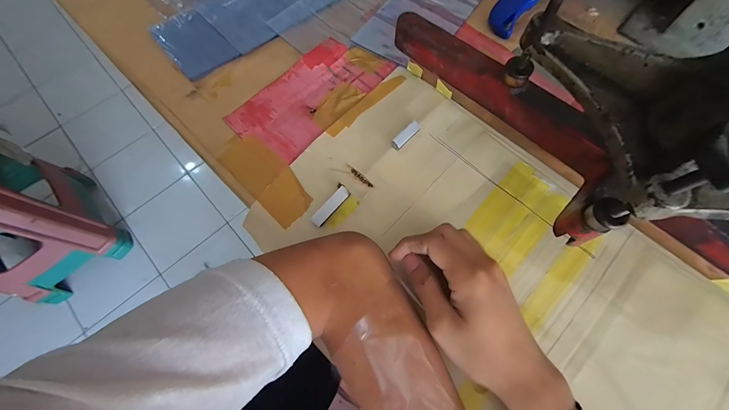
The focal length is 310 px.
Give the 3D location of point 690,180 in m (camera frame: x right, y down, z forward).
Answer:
(0.168, -0.012, 0.161)

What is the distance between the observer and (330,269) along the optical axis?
0.226m

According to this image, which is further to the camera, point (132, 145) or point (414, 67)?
point (132, 145)

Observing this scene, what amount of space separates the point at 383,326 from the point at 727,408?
0.927 feet

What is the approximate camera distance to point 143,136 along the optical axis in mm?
1354

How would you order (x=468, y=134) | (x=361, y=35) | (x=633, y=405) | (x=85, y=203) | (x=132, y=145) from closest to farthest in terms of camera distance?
(x=633, y=405) → (x=468, y=134) → (x=361, y=35) → (x=85, y=203) → (x=132, y=145)

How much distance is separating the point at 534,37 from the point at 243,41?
32.2 centimetres

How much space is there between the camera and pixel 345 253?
0.780ft

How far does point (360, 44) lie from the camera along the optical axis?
0.381 metres

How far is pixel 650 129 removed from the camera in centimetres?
19.7

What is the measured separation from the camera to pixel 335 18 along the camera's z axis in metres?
0.396

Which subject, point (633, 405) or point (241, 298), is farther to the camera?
point (633, 405)

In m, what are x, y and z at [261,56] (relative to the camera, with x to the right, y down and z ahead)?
(-0.123, -0.177, 0.371)

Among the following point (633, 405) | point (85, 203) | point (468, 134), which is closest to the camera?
point (633, 405)

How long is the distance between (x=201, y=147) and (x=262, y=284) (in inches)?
8.30

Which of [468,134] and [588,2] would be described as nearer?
[468,134]

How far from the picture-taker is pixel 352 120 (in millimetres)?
340

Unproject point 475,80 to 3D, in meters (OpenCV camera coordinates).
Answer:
(0.104, -0.116, 0.290)

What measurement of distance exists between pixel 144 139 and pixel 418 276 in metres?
1.525

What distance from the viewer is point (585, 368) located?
0.838 ft

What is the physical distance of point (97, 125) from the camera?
138.8cm

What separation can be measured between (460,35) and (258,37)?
0.249 metres

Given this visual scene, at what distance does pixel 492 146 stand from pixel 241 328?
0.290 meters
